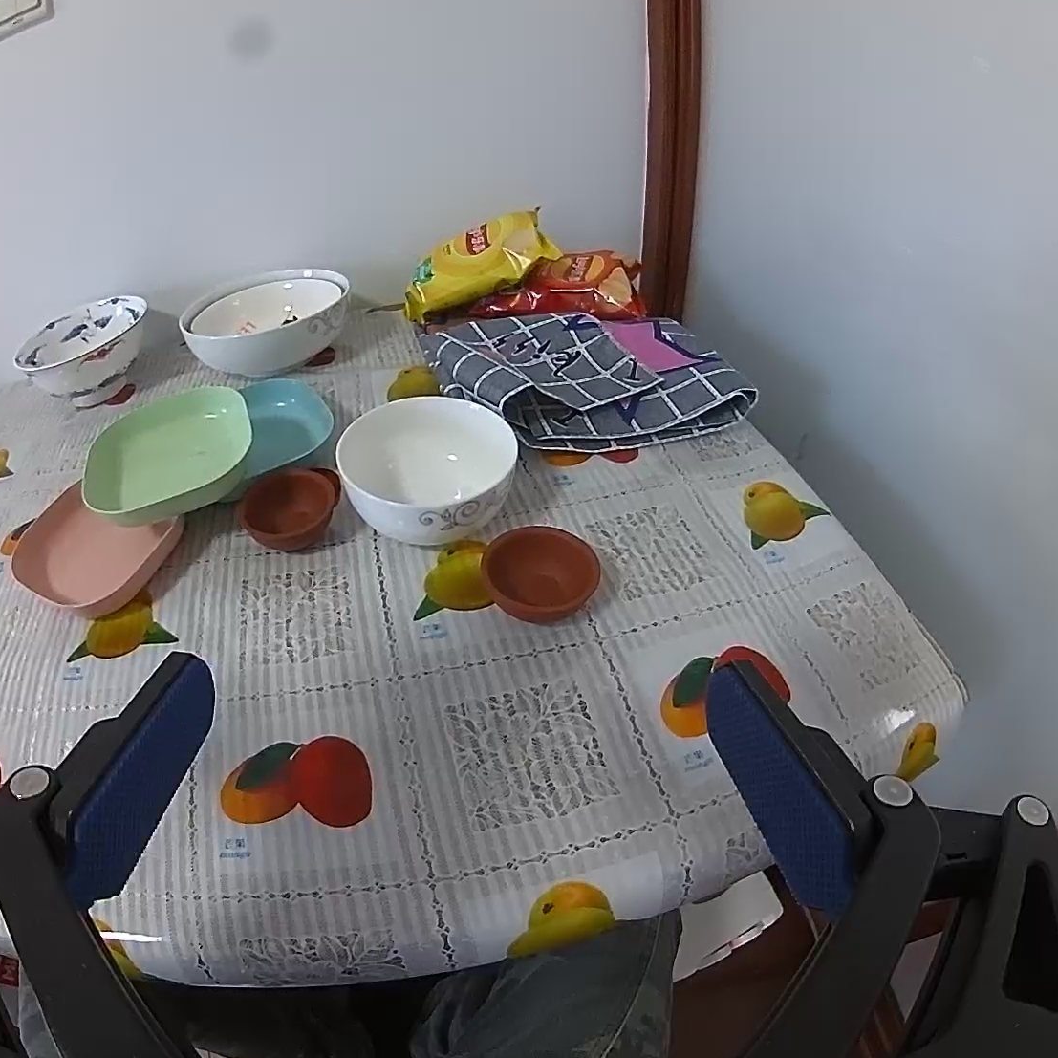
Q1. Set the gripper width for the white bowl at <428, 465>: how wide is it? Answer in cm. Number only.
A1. 11.8

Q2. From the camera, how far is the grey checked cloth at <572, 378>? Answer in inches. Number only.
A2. 20.2

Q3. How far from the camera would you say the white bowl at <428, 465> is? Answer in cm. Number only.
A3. 43.9

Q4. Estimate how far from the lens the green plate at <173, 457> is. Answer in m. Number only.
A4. 0.441

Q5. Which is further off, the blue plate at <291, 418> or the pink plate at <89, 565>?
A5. blue plate

